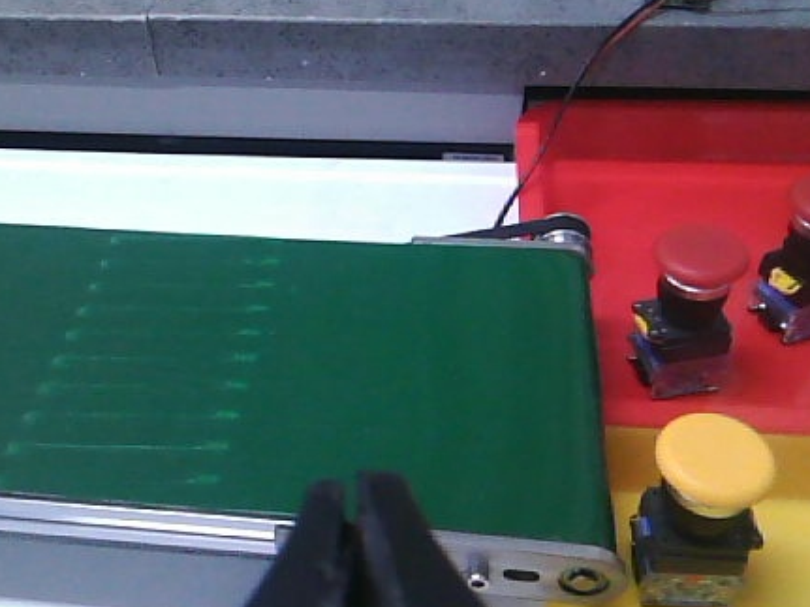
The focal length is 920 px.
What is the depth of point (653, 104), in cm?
55.2
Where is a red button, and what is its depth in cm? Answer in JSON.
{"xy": [703, 258], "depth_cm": 38.6}
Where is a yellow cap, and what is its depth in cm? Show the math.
Location: (713, 455)
Opposite edges: (676, 418), (753, 503)
Span in pixels = sqrt((753 - 676)^2 + (503 - 418)^2) = 115 px
Actual span: about 3.7 cm
Distance = focal length * actual span / span in pixels = 920 * 3.7 / 115 = 29.6 cm
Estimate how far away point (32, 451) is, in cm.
33.8
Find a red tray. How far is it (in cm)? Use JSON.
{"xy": [638, 168], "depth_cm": 57.1}
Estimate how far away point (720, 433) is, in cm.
32.0
